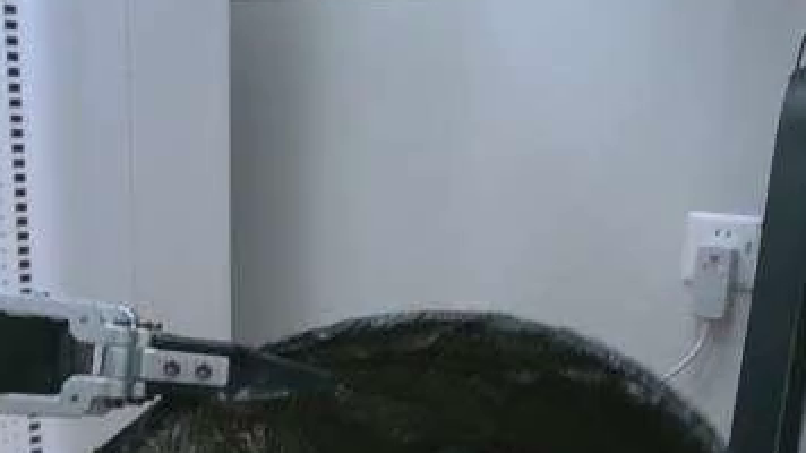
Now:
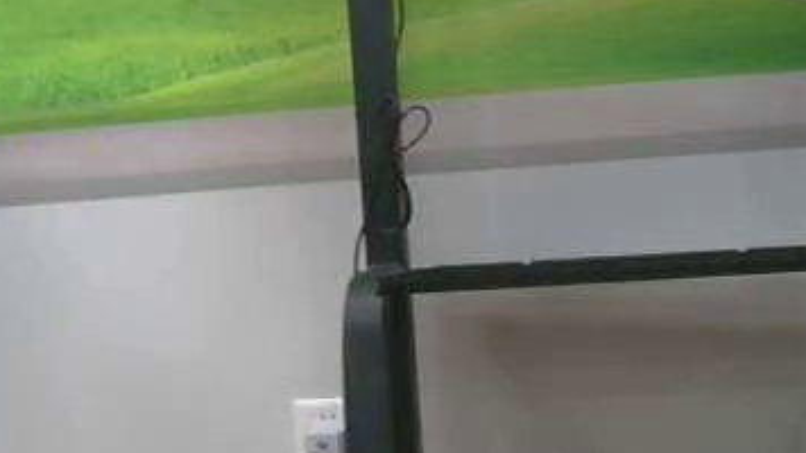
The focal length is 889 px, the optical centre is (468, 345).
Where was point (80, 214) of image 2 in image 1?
[516, 3]
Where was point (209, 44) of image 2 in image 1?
out of view
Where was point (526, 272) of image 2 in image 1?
out of view
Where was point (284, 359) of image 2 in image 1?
[689, 168]
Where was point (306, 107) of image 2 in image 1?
out of view
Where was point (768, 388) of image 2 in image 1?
out of view
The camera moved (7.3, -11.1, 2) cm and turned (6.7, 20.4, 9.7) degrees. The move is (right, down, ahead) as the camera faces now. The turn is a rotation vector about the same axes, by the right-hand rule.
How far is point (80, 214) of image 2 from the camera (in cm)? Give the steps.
Match in image 1: (516, 3)
Lens distortion: small
Corrected for the turn = (516, 3) rotated by (-6.7, -20.4, -9.7) degrees = (144, 127)
Disparity in y = 127 − 214 = -87 px
Pixels from centre = 127 − 345 = -218 px
Depth = (focal length × move down − pixels from centre × move ahead) / disparity = (889 × (-11.1) − (-218) × 2) / (-87) = (-9867.9 − (-436)) / (-87) = -9431.9 / (-87) = 108.4 cm
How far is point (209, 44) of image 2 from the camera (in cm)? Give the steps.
Match in image 1: out of view, so can't triangulate
Estimated depth ≈ 103.8 cm
